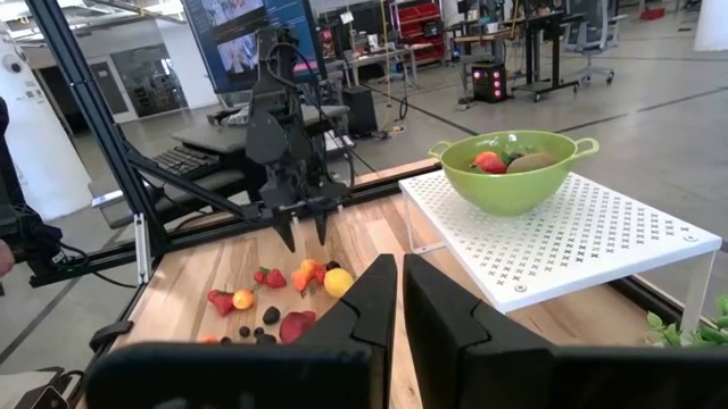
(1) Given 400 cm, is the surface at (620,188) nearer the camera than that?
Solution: Yes.
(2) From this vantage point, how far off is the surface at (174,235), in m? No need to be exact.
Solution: 0.88 m.
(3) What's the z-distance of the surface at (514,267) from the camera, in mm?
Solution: 356 mm.
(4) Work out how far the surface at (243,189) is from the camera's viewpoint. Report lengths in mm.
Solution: 1088 mm.
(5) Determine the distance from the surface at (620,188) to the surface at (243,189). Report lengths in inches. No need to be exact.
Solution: 89 in.
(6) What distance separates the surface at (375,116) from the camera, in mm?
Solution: 4445 mm.
